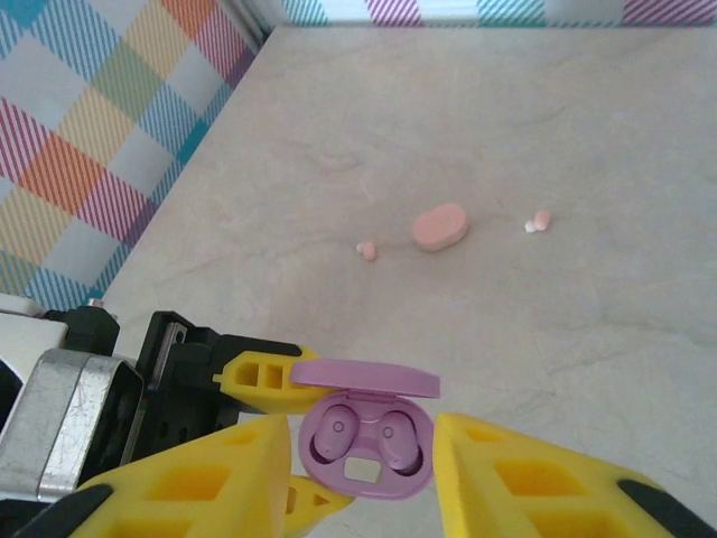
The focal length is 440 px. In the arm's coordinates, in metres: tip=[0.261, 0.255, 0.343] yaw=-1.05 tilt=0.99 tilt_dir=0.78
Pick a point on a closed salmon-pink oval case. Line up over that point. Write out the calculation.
Closed salmon-pink oval case: pixel (440, 226)
Spot straight below the gripper: (503, 483)
Gap right in the picture ≈ -0.023 m
Gap up in the picture ≈ 0.244 m
Picture right, in the arm's axes = (cos(yaw), sin(yaw)) = (cos(-1.05), sin(-1.05)) = (0.498, -0.867)
Picture up, in the arm's axes = (-sin(yaw), cos(yaw)) = (0.867, 0.498)
Move = gap right · picture right + gap up · picture up = -0.023 · (0.498, -0.867) + 0.244 · (0.867, 0.498) = (0.200, 0.141) m
Target = tip + move = (0.261, 0.255) + (0.200, 0.141) = (0.461, 0.396) m
Length of the move = √(0.200² + 0.141²) = 0.245 m
Lined up already (within 0.02 m)? 0.245 ≥ 0.02, so no
